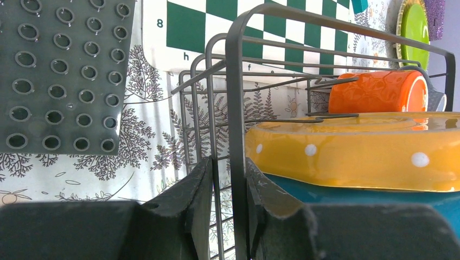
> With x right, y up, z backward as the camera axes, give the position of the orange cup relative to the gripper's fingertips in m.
(0.177, 0.065, -0.112)
